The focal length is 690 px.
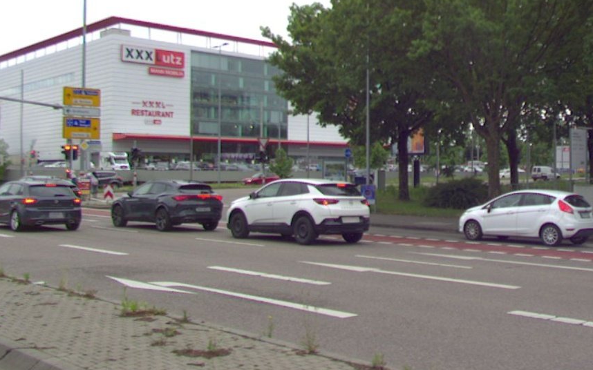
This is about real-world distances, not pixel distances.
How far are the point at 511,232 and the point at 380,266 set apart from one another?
660 centimetres

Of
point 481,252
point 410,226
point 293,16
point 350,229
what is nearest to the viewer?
point 481,252

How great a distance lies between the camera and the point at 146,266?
1281 cm

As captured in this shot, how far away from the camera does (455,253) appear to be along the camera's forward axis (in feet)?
50.4

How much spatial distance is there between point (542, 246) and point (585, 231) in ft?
5.23

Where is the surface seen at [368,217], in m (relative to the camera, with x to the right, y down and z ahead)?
(1.86, 0.81, 17.43)

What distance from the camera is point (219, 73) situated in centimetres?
6167

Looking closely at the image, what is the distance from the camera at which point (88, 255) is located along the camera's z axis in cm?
1496

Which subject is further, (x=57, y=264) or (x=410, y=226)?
(x=410, y=226)

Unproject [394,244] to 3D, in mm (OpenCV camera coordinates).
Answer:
(2553, 1516, 17835)

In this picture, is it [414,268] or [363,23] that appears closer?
[414,268]

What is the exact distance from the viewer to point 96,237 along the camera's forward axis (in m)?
20.4

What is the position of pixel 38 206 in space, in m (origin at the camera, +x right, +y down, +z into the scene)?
(-6.99, 0.53, 20.72)

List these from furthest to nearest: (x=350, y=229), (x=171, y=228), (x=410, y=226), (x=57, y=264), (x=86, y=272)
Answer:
1. (x=410, y=226)
2. (x=171, y=228)
3. (x=350, y=229)
4. (x=57, y=264)
5. (x=86, y=272)

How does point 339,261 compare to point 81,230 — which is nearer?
point 339,261

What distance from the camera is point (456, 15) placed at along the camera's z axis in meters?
21.5

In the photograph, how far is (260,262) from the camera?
43.2ft

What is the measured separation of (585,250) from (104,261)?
10810mm

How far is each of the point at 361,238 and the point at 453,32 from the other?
27.1 ft

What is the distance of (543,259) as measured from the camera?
45.7 ft

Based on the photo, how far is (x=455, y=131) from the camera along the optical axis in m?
42.9

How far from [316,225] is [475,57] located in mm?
14442

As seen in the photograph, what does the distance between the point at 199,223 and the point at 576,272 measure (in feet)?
41.0
